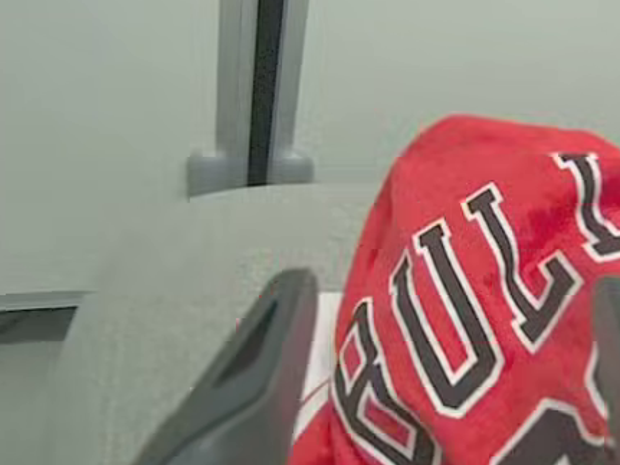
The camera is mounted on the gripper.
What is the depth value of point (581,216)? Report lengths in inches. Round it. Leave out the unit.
8

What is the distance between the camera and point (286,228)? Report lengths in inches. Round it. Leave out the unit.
15

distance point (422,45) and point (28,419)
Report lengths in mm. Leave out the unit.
521

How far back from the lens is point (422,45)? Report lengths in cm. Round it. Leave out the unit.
69

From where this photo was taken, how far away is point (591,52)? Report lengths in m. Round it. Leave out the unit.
0.71

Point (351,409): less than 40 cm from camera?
Yes.

